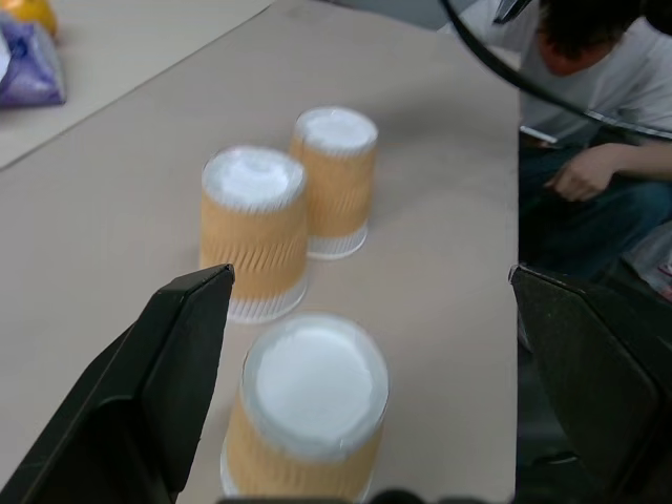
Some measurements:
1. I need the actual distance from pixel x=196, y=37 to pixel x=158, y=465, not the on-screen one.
0.588 m
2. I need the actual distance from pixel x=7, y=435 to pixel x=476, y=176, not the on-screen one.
0.395 m
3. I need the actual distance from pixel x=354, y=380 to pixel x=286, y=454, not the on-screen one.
0.034 m
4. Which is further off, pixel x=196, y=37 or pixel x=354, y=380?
pixel x=196, y=37
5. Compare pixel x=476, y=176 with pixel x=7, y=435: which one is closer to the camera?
pixel x=7, y=435
